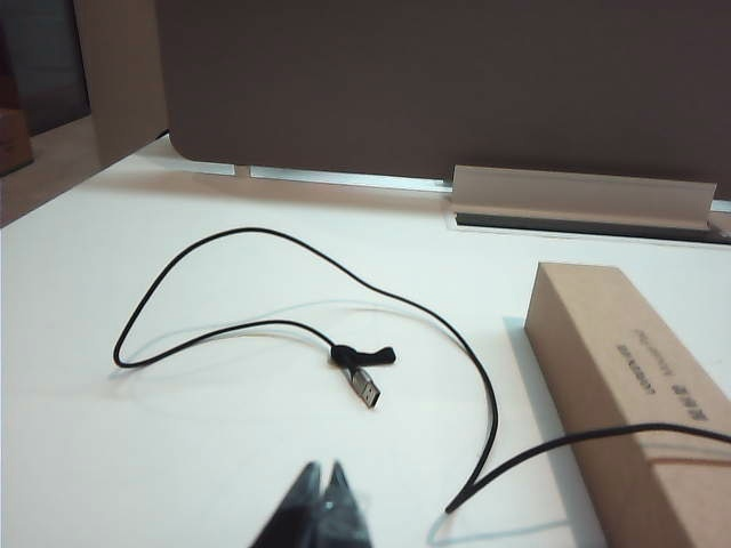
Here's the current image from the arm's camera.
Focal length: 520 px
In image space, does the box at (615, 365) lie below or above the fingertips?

Above

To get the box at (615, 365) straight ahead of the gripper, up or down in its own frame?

Down

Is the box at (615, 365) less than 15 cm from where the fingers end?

No

